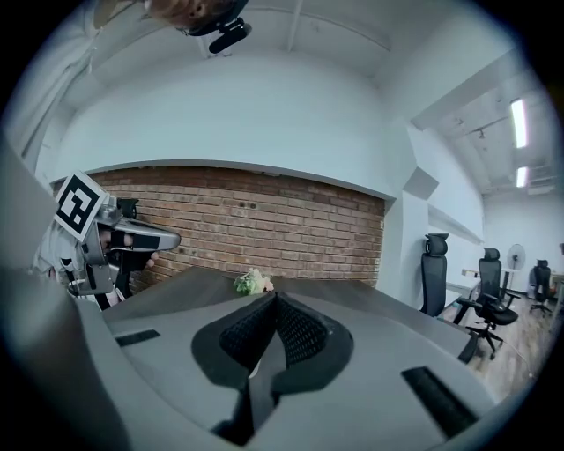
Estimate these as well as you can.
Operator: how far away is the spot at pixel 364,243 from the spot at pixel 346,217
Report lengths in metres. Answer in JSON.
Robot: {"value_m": 0.257}
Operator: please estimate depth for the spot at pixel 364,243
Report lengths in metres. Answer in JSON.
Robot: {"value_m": 0.918}
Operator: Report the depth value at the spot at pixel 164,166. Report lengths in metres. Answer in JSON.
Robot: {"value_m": 0.759}
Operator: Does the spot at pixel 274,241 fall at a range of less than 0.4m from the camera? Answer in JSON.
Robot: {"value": false}
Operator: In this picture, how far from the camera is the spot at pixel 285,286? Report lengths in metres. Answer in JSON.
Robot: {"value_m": 0.689}
